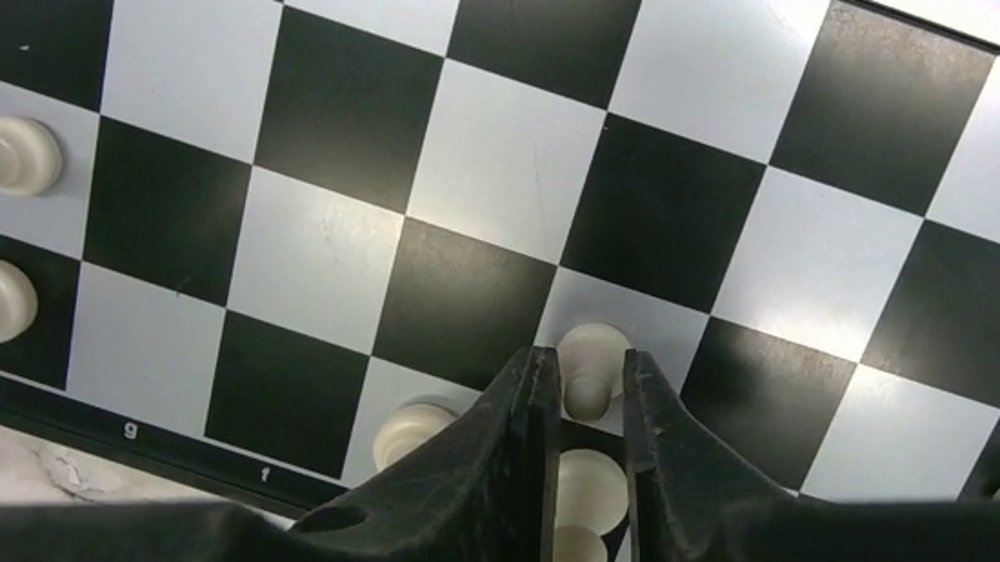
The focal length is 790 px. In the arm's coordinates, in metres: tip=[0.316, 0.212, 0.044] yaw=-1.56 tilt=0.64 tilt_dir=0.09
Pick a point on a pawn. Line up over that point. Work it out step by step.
Pawn: pixel (10, 160)
Where the gripper would land: (592, 356)
Error right in the image ≈ -0.111 m
Error up in the image ≈ 0.038 m
Image right, in the arm's axes = (cos(yaw), sin(yaw)) = (cos(-1.56), sin(-1.56)) = (0.011, -1.000)
Image up, in the arm's axes = (-sin(yaw), cos(yaw)) = (1.000, 0.011)
Move = error right · image right + error up · image up = -0.111 · (0.011, -1.000) + 0.038 · (1.000, 0.011) = (0.037, 0.111) m
Target = tip + move = (0.316, 0.212) + (0.037, 0.111) = (0.353, 0.323) m
Length of the move = √(0.037² + 0.111²) = 0.117 m
Lined up already (within 0.02 m)? 0.117 ≥ 0.02, so no
